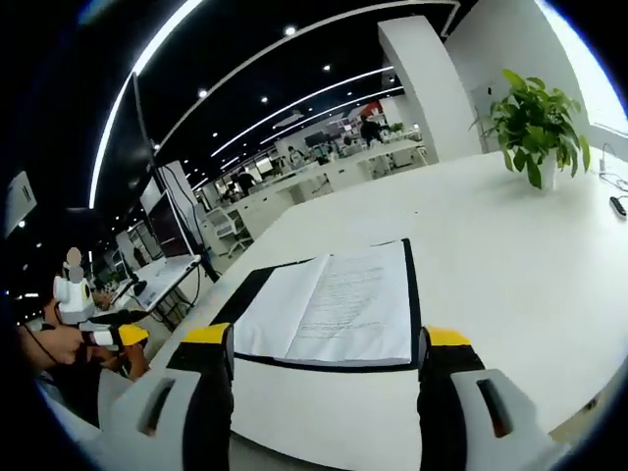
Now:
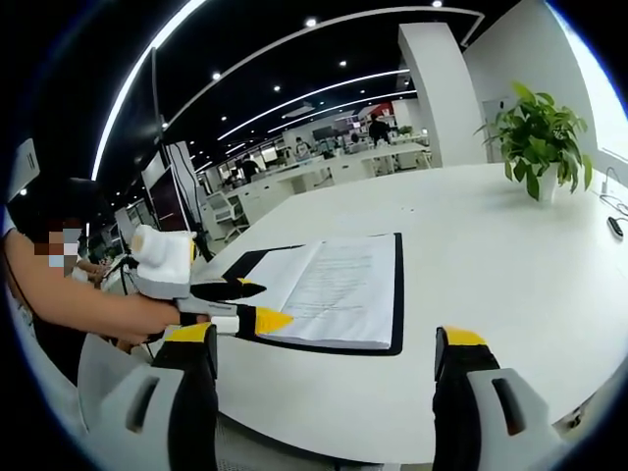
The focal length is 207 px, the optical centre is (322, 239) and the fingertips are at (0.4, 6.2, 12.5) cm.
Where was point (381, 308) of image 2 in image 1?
[398, 322]
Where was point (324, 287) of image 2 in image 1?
[337, 304]
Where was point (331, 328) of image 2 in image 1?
[349, 347]
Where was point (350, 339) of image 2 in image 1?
[370, 357]
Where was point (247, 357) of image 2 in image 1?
[266, 381]
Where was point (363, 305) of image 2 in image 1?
[380, 321]
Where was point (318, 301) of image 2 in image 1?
[333, 320]
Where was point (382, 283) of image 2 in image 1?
[396, 295]
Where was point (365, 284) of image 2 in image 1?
[379, 297]
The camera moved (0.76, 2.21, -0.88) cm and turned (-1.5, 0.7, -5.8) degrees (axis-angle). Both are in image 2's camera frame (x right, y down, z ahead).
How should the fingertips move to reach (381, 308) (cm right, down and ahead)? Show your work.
Same point in image 1: (398, 322)
Lens distortion: too large to triangulate
Depth by eye ≈ 27.6 cm
Right of the camera ≈ 8.4 cm
Down from the camera ≈ 9.8 cm
From the fingertips = (right, down, depth) - fingertips = (8.4, 9.8, 27.6) - (0.4, 6.2, 12.5) = (8.0, 3.6, 15.1) cm
Between the fingers? no
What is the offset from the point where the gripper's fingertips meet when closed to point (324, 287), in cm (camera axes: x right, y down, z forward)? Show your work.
Same point in image 1: (337, 304)
Lens distortion: too large to triangulate
Depth by eye ≈ 36.5 cm
Right of the camera = (x - centre x) · depth / focal length = (324 - 322) · 36.5 / 207 = 0.4 cm
Down from the camera = (y - centre y) · depth / focal length = (287 - 239) · 36.5 / 207 = 8.5 cm
From the fingertips = (right, down, depth) - fingertips = (0.4, 8.5, 36.5) - (0.4, 6.2, 12.5) = (0.0, 2.3, 24.0) cm
Between the fingers? no
